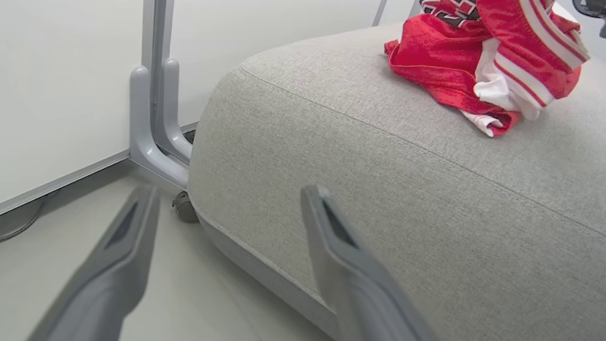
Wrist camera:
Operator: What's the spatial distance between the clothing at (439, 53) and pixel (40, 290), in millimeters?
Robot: about 600 mm
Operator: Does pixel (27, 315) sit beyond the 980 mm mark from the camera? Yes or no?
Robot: no
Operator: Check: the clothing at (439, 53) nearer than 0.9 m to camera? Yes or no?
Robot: yes
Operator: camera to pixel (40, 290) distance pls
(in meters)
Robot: about 0.490 m
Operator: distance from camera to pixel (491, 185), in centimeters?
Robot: about 35.3 cm
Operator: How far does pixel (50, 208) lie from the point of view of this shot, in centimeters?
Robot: about 61.9 cm
